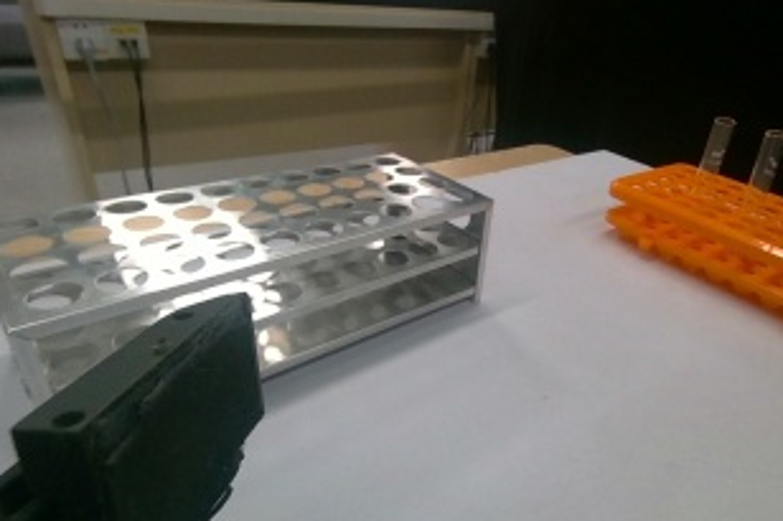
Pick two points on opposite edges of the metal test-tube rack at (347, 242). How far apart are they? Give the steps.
Actual span ≈ 24.1 cm
Edge pixels: (2, 316), (486, 240)
Apparent span = √((486 - 2)² + (316 - 240)²) = 490 px
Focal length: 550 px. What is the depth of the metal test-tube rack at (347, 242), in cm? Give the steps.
Depth = focal length × actual span / apparent span = 550 × 24.1 / 490 = 27.1 cm
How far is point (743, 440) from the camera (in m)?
0.290
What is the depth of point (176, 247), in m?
0.252
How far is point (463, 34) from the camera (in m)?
1.830
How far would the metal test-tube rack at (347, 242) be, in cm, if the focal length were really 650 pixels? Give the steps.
Depth = focal length × actual span / apparent span = 650 × 24.1 / 490 = 32.0 cm
